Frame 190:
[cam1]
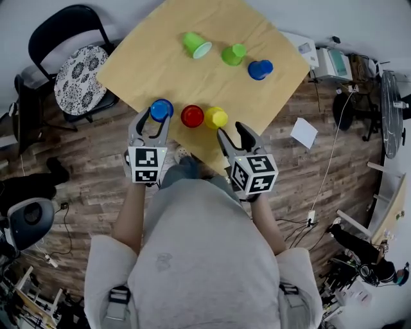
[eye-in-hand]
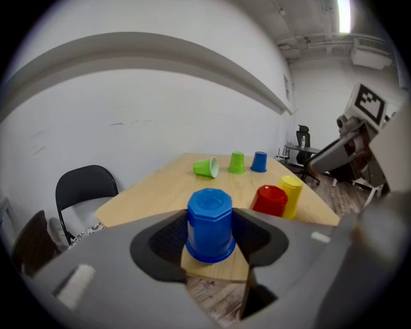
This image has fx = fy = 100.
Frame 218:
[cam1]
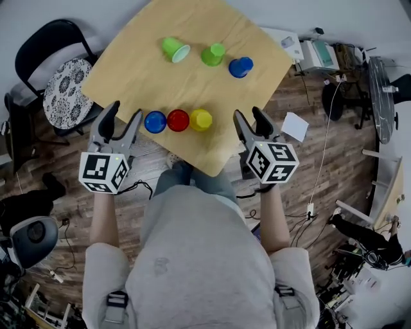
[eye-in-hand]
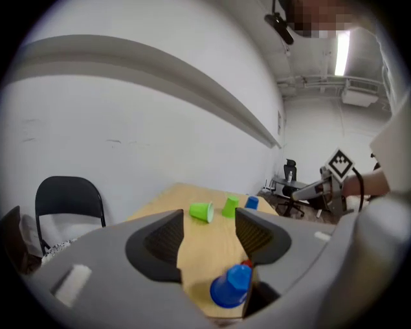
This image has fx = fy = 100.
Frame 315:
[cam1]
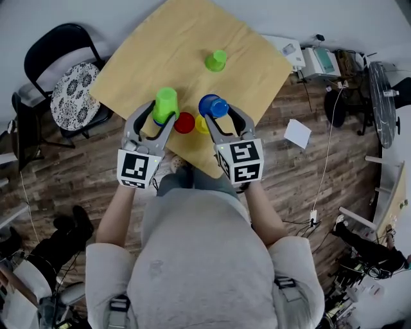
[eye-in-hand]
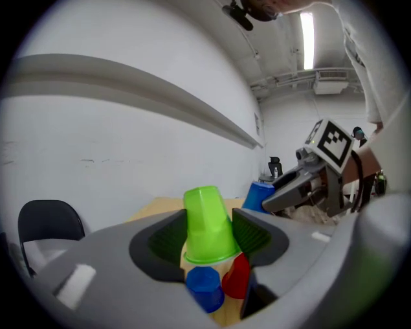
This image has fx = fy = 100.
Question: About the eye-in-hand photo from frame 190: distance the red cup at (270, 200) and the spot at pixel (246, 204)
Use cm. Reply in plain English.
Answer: The red cup at (270, 200) and the spot at pixel (246, 204) sit about 9.9 cm from each other.

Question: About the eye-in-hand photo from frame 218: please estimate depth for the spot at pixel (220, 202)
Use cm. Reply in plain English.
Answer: Relative to the camera, the spot at pixel (220, 202) sits at a depth of 47.8 cm.

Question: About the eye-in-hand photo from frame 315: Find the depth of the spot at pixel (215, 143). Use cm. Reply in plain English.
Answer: From where the picture was taken, the spot at pixel (215, 143) is about 108.0 cm away.

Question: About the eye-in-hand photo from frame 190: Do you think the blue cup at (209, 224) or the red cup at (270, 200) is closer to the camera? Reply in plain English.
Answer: Of the blue cup at (209, 224) and the red cup at (270, 200), the lower depth value goes to the blue cup.

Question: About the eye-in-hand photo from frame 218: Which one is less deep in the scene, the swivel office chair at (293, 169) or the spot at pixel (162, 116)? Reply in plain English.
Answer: Of the swivel office chair at (293, 169) and the spot at pixel (162, 116), the camera is closer to the spot at pixel (162, 116).

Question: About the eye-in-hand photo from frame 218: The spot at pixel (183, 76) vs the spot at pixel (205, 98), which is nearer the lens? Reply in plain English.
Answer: Of the spot at pixel (183, 76) and the spot at pixel (205, 98), the one in front from the camera's view is the spot at pixel (183, 76).

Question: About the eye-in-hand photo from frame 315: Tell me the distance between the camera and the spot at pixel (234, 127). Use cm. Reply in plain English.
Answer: The spot at pixel (234, 127) lies at roughly 128.2 cm from the camera.

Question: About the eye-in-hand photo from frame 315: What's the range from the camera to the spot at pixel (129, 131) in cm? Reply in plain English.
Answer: From the lens, the spot at pixel (129, 131) is about 47.1 cm away.

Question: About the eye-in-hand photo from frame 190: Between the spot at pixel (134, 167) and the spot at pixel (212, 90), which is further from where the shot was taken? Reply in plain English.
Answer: Of the spot at pixel (212, 90) and the spot at pixel (134, 167), the one sitting further away is the spot at pixel (212, 90).

